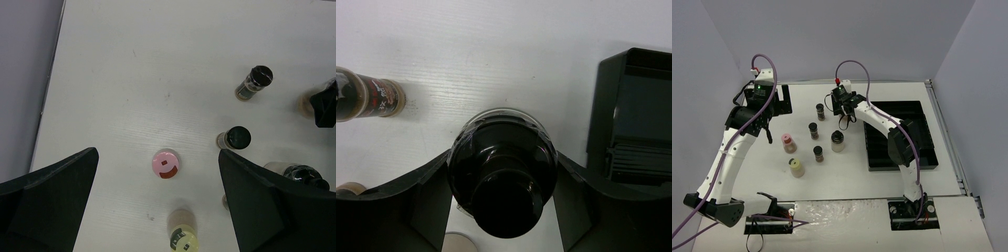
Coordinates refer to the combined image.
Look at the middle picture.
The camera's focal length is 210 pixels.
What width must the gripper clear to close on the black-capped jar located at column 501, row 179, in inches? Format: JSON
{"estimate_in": 2.3}
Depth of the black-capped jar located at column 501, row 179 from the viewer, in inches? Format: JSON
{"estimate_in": 3.1}
